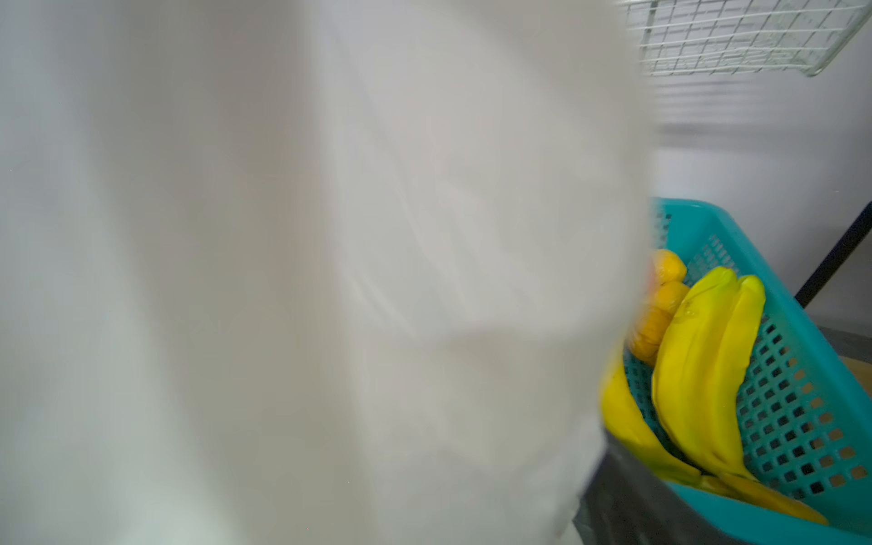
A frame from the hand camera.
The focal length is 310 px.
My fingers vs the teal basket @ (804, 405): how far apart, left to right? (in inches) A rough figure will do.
10 right

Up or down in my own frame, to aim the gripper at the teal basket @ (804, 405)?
down

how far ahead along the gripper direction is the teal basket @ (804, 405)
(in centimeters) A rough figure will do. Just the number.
9

